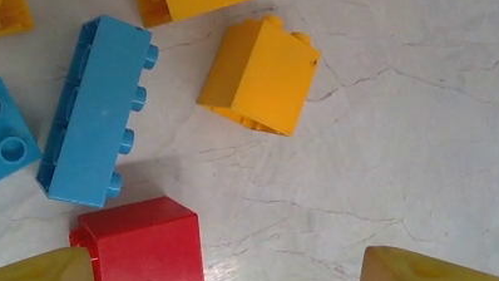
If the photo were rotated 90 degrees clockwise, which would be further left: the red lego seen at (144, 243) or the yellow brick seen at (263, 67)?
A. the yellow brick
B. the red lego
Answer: B
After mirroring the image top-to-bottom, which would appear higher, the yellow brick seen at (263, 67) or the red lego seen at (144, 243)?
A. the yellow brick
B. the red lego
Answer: B
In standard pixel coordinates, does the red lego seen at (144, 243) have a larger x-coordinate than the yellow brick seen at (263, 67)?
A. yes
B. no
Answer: B
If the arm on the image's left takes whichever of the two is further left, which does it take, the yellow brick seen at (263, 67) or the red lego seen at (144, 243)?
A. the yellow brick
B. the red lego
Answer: B
